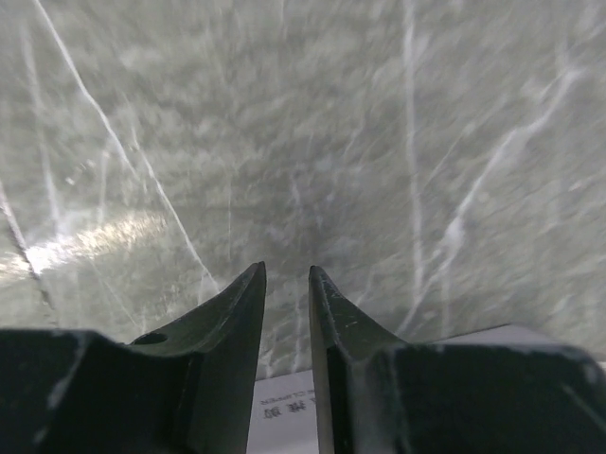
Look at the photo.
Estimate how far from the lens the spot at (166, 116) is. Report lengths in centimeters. The depth is 19.1 centimeters.
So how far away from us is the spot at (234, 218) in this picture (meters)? I'd say 0.202 meters.
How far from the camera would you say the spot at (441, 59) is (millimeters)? 227 millimeters.
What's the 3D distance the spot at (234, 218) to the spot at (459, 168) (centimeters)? Approximately 14.5 centimeters.
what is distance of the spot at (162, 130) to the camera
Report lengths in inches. About 7.5 inches.
